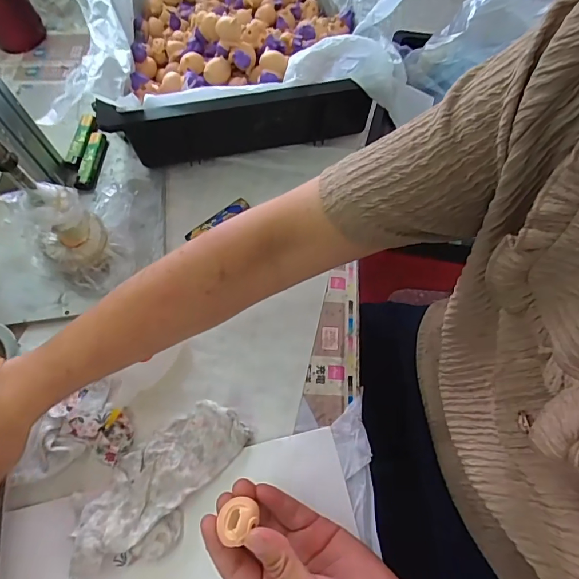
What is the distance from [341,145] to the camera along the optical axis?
529mm

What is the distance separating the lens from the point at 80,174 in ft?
1.67

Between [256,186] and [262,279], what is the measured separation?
0.23 metres

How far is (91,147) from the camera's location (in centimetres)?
52.4

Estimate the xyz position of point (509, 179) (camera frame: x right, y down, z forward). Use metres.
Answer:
(0.119, -0.060, 0.233)

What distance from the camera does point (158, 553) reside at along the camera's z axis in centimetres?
35.1

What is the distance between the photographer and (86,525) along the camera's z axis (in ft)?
1.15

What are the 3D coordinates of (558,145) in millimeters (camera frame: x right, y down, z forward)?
(136, -73, 219)

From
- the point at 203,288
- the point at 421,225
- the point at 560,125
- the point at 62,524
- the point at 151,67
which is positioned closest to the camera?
the point at 560,125

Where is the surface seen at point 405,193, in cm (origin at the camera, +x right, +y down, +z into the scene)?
(7.0, -5.8, 26.2)

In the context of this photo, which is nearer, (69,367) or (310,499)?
(69,367)

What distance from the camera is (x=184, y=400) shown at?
418 mm

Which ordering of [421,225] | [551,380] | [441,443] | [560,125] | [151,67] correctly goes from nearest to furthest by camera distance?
[560,125] → [551,380] → [421,225] → [441,443] → [151,67]

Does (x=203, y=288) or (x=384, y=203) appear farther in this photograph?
(x=203, y=288)

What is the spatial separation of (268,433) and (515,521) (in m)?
0.20

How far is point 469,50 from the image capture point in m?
0.66

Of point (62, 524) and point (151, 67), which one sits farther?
point (151, 67)

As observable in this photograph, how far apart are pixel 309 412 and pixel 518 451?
0.17m

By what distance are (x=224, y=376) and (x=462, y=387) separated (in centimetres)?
22.0

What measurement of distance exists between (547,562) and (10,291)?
52.8cm

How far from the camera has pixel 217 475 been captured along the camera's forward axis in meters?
0.37

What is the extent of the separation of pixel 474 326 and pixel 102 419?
0.33 m

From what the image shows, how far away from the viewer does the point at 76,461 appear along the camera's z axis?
0.39 m
